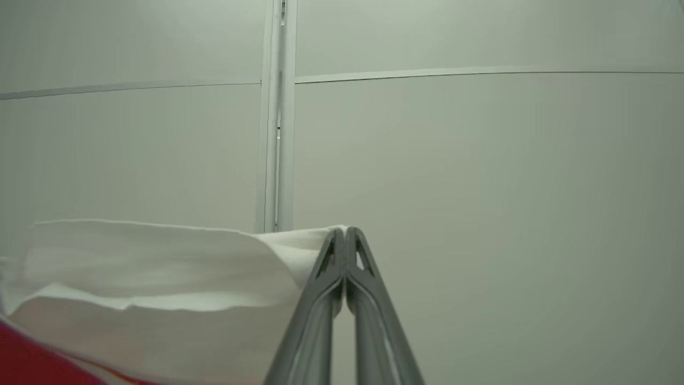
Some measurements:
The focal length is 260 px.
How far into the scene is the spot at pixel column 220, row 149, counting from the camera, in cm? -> 55.1 cm from the camera.
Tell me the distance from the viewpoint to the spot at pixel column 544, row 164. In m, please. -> Estimated at 0.480 m.
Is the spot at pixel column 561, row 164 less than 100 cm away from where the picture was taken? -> yes
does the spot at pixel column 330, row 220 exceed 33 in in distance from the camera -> no
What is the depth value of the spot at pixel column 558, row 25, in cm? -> Depth: 51.2 cm.
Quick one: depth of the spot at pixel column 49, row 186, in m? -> The depth is 0.584 m.
